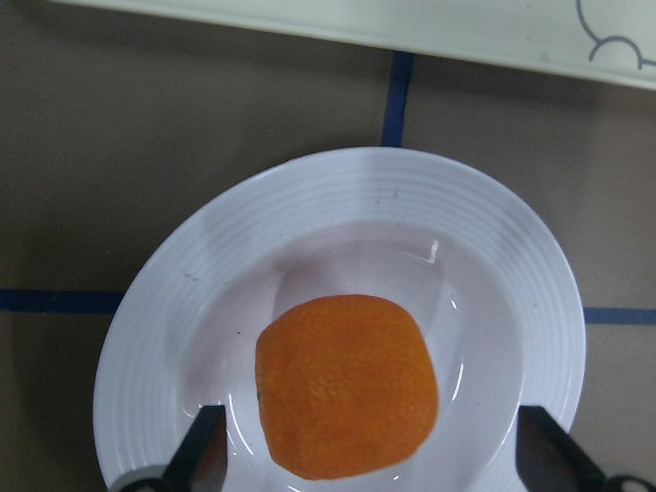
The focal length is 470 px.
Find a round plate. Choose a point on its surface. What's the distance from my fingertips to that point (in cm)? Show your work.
Where the fingertips would meet: pixel (367, 417), depth ≈ 16.0 cm
Round plate: pixel (408, 228), depth ≈ 22.2 cm
Ahead = object depth - fingertip depth = 22.2 - 16.0 = 6.2 cm
Right of the fingertips ≈ 2.4 cm
Down from the fingertips ≈ -6.6 cm
Distance = √(ahead² + right² + down²) = √(6.2² + 2.4² + (-6.6)²) = 9.4 cm
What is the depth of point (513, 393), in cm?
26.5
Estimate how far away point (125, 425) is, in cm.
21.3
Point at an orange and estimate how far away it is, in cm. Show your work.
Pixel: (344, 376)
Edges: (259, 406), (431, 363)
Span in pixels = √((431 - 259)² + (406 - 363)²) = 177 px
True span ≈ 7.6 cm
Distance from the camera = focal length × true span / span in pixels = 470 × 7.6 / 177 = 20.2 cm
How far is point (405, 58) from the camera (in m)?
0.235
